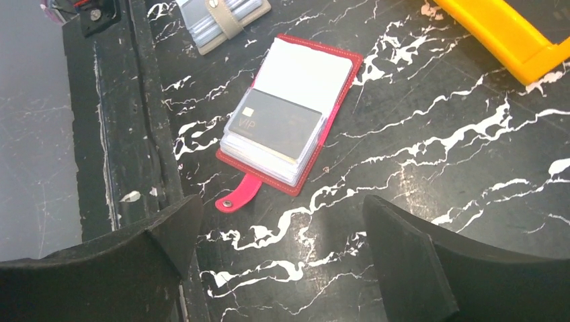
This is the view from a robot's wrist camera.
Q: Is the red card holder seen at (238, 198) down or up from the dark grey VIP card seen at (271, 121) as it appears in the image?
A: down
Q: Is the dark grey VIP card too wide for fingers limited to a 30 millimetres opening? Answer yes or no.
A: yes
